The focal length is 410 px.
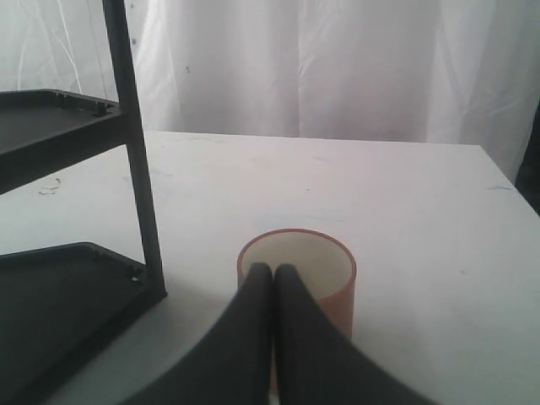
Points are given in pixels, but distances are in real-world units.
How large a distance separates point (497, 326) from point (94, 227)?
45.0cm

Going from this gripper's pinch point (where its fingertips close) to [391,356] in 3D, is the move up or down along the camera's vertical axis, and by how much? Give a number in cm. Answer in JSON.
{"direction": "down", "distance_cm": 10.6}

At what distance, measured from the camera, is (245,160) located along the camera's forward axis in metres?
0.70

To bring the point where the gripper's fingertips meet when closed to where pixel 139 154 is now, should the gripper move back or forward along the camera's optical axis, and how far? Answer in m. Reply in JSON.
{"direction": "forward", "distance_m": 0.201}

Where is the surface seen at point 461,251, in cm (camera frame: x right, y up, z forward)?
(21.8, -7.4, 47.5)

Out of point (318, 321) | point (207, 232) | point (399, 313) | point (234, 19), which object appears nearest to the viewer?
point (318, 321)

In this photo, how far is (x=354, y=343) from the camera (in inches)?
13.99

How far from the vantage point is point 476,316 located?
1.261 feet

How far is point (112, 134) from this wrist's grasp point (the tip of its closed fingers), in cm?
22.1

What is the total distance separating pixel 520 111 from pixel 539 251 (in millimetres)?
376

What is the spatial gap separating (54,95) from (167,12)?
0.48m

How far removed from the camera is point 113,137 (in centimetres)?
29.8

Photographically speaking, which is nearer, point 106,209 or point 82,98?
point 82,98

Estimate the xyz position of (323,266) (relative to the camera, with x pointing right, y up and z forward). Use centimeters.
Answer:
(4.3, -6.3, 32.5)

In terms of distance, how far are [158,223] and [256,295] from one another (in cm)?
45.4

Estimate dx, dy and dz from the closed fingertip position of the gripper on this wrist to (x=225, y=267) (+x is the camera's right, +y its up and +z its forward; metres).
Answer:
(-0.048, -0.054, 0.327)

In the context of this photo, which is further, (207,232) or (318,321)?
(207,232)

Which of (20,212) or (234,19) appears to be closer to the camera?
(20,212)

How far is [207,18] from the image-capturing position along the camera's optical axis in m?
0.75

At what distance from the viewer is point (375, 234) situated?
1.657 ft

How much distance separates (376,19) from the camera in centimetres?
71.2

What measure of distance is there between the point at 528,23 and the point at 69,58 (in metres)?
0.84

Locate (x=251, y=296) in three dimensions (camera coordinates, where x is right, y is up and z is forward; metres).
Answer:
(-0.004, -0.025, 0.094)

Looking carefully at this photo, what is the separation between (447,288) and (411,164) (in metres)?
0.31

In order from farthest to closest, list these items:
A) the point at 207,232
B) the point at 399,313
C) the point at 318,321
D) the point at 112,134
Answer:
1. the point at 207,232
2. the point at 399,313
3. the point at 112,134
4. the point at 318,321

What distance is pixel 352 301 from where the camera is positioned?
292 mm

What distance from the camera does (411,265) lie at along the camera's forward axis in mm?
452
